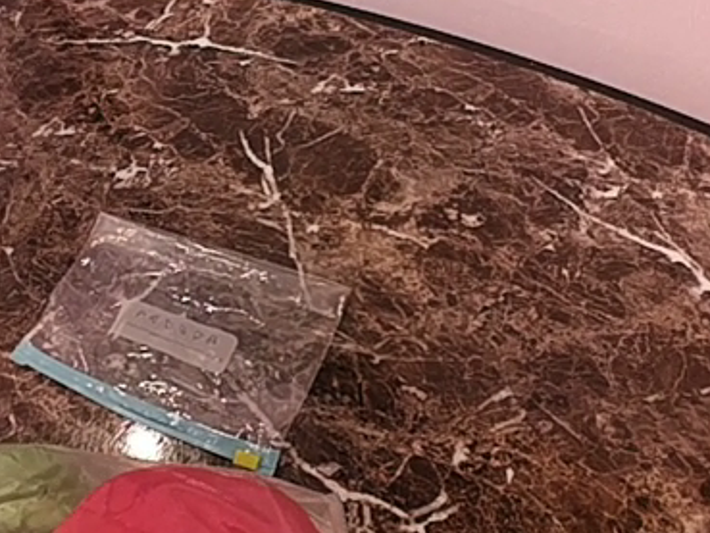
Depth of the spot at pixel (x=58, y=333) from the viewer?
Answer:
Approximately 42.0 cm
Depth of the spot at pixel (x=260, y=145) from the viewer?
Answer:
Approximately 49.9 cm
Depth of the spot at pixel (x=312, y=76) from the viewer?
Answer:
Approximately 53.7 cm
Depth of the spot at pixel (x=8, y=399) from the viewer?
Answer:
Approximately 39.6 cm
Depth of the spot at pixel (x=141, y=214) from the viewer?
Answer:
Approximately 47.2 cm
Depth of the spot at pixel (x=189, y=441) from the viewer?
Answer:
Approximately 37.5 cm
